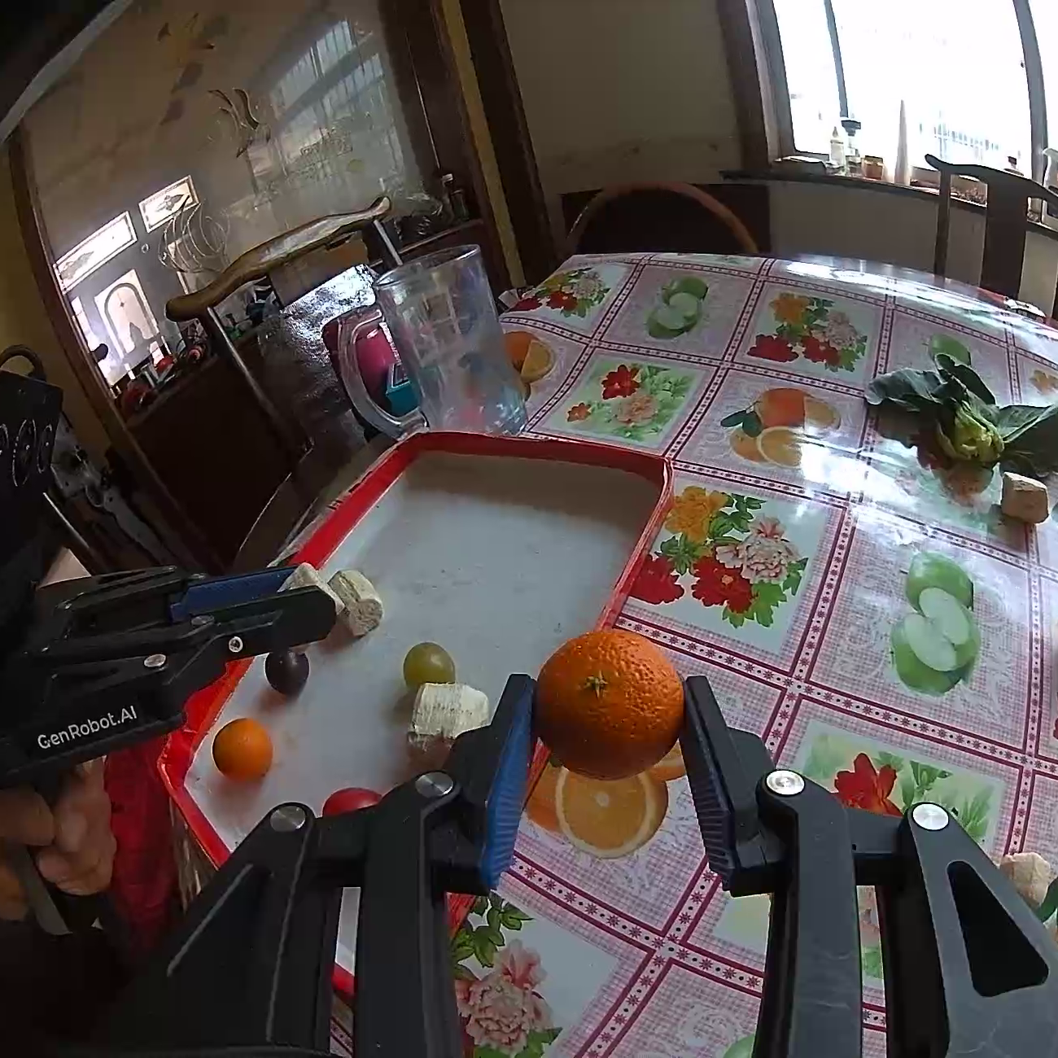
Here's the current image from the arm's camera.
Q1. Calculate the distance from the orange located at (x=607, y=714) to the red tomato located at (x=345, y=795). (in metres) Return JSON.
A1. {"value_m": 0.143}

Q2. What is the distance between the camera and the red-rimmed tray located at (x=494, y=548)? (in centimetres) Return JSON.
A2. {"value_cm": 29.0}

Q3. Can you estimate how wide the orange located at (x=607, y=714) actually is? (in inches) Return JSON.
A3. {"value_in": 1.3}

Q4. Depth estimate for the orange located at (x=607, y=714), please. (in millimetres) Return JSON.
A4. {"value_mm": 103}

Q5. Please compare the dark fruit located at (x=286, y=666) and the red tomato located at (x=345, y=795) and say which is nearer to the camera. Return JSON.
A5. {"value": "red tomato"}

